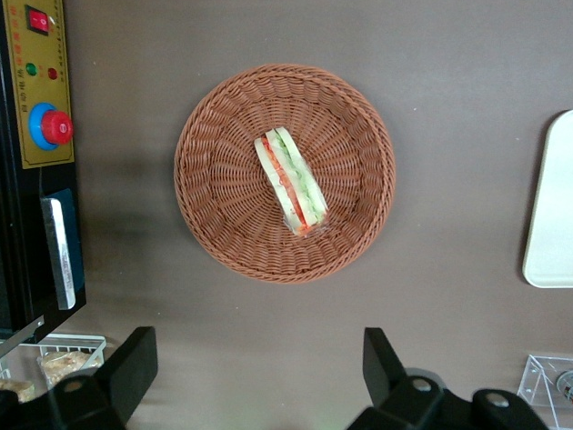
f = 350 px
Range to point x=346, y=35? 46.3 centimeters
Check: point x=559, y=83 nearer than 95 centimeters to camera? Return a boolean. True
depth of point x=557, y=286 53.9 centimeters
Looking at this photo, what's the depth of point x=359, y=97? 43.4 centimeters
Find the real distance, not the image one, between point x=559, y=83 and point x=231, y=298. 56.3 centimeters
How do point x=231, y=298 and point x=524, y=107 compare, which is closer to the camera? Point x=524, y=107
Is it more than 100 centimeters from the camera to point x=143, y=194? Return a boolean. False
